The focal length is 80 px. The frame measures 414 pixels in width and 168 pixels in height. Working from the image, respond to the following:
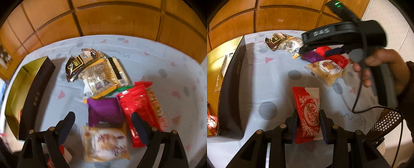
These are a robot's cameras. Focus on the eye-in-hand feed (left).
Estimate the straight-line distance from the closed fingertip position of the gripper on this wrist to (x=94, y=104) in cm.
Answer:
2.1

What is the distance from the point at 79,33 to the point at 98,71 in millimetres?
344

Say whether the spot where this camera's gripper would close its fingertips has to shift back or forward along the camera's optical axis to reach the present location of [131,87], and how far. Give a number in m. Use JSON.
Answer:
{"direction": "forward", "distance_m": 0.029}

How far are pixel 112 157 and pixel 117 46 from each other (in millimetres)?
299

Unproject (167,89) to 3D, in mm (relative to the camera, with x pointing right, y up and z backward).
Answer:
(161, 1, -153)

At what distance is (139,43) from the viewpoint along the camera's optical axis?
0.243 metres

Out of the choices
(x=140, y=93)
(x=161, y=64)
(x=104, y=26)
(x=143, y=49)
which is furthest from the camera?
(x=104, y=26)

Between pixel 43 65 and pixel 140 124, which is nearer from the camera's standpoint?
pixel 140 124

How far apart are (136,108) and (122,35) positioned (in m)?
0.313

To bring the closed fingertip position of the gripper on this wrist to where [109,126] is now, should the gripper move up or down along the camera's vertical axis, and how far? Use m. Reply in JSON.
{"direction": "down", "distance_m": 0.027}

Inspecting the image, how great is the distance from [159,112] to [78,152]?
0.573ft

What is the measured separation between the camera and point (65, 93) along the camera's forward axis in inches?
7.30

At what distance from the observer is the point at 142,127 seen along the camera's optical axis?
0.070 meters

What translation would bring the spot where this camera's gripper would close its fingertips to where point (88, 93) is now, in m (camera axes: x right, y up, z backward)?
(-0.030, 0.029, -0.023)

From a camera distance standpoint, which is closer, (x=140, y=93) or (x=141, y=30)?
(x=140, y=93)

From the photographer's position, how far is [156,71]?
179 millimetres

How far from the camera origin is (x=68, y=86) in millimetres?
194

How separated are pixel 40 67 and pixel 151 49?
1.197ft

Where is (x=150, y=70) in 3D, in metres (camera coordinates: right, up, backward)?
(0.128, 0.055, -0.184)

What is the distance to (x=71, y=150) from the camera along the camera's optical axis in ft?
0.398

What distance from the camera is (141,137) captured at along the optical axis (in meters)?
0.067

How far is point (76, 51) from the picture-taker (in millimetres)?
258

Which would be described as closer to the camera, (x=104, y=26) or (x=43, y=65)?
(x=43, y=65)

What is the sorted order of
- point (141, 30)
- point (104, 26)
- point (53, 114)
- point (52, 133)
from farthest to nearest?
point (104, 26)
point (141, 30)
point (53, 114)
point (52, 133)

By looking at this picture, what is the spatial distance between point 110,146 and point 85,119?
0.241 ft

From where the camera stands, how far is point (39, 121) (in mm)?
155

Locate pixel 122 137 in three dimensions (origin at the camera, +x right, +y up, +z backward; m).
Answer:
(0.030, -0.074, -0.106)
